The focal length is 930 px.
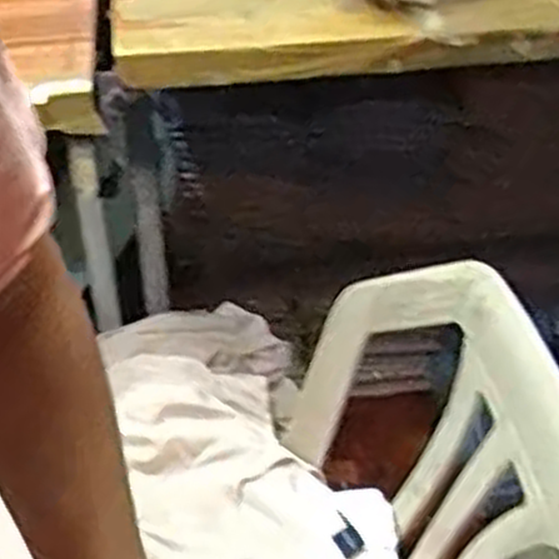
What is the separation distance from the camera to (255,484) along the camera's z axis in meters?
0.874

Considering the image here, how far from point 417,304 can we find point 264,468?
0.225m

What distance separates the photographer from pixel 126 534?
0.409m

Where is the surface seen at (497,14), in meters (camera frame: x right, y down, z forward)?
(0.187, -0.230, 0.840)

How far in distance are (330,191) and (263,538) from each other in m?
0.629

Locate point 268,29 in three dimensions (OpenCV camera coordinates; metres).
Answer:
(-0.011, -0.207, 0.779)

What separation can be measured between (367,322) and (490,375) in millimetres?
173

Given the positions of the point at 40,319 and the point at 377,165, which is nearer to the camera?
the point at 40,319

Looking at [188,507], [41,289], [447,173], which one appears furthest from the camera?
[447,173]

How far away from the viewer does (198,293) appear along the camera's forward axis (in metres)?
1.326

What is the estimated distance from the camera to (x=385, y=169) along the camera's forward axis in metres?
1.373

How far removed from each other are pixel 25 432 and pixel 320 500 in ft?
1.705

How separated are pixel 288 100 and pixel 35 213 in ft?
3.303

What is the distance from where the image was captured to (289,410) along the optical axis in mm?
994

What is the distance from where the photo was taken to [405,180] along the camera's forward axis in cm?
140.5

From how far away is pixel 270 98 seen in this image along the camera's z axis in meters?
1.280

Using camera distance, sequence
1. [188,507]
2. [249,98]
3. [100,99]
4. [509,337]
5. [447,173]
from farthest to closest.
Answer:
1. [447,173]
2. [249,98]
3. [188,507]
4. [100,99]
5. [509,337]

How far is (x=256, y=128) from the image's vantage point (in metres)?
1.274

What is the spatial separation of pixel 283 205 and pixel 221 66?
57.1 cm

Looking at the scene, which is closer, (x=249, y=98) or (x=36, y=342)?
(x=36, y=342)

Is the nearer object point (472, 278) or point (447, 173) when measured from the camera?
point (472, 278)

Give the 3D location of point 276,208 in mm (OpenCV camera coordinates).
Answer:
(-5, -101, 1328)

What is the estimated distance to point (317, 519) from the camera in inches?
33.42
